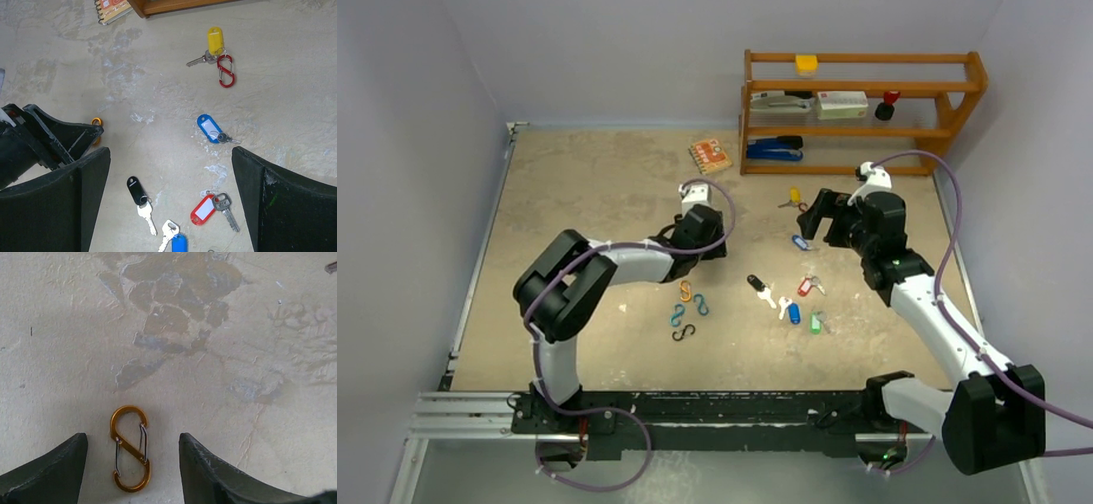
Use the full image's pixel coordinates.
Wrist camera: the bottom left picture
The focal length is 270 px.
What's the spacing between the jaw tips and the orange clip at pixel (130,458)?
A) 2cm
B) 3cm
A) 2cm

